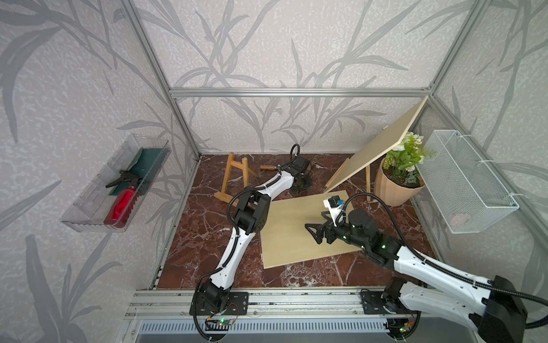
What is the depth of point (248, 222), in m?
0.65
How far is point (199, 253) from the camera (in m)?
0.87
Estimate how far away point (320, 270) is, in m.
0.82
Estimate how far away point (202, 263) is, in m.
0.85
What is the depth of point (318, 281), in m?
0.80
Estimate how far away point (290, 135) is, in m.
1.18
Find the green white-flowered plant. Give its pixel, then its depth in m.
(405, 159), 0.840 m
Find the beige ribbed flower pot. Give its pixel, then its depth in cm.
(393, 186), 86.9 cm
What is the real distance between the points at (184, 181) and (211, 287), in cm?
66.4
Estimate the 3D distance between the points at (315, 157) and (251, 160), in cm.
36.5
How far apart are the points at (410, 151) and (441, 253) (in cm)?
47.8
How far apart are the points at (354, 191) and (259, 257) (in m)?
0.56
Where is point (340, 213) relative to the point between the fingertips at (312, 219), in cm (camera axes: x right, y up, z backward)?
7.4, 4.1, 10.0
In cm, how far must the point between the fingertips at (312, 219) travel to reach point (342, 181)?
19.4
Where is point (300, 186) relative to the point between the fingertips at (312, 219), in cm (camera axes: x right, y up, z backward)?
-3.2, 10.4, -18.4
